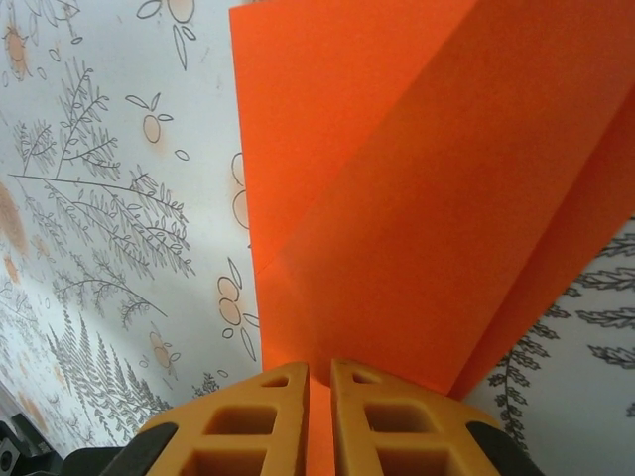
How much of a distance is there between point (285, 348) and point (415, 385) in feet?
0.126

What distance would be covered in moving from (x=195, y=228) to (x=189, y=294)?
0.089 ft

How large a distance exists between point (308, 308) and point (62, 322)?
8.24 inches

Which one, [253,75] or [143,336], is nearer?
[253,75]

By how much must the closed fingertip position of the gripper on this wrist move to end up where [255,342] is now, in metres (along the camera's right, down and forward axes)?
(-0.019, -0.003, 0.023)

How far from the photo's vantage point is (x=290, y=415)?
67mm

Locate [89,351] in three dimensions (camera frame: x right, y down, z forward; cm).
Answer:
(-12.9, 6.4, 21.8)

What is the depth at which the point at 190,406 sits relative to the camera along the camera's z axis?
70 mm

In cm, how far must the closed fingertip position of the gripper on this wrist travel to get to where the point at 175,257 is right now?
6.6

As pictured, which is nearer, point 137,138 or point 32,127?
point 137,138

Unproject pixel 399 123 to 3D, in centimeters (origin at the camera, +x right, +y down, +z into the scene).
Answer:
(1.4, -2.0, 6.7)

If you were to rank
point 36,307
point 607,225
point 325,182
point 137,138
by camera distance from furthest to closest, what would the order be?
point 36,307 → point 137,138 → point 325,182 → point 607,225

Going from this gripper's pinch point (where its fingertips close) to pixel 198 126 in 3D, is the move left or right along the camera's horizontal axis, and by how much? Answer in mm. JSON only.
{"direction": "left", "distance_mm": 32}

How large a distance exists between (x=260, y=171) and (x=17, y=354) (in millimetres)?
387

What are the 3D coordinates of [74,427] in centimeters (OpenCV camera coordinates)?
(-19.1, 14.9, 30.3)

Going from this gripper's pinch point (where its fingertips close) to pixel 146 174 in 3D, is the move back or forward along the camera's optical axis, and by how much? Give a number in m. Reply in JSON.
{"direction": "forward", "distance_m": 0.030}

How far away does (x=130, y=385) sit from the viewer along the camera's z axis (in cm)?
19.5

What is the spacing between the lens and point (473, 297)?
69 mm

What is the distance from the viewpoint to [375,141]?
71 mm

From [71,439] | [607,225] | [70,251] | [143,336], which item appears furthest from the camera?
[71,439]

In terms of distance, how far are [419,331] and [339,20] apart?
0.060m

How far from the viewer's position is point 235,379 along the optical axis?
130 millimetres

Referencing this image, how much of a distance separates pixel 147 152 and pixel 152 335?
7.9 centimetres

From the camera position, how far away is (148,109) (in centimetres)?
11.2

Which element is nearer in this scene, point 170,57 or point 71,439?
point 170,57

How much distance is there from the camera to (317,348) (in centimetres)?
9.5

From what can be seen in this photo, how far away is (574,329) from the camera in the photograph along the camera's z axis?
2.42 inches
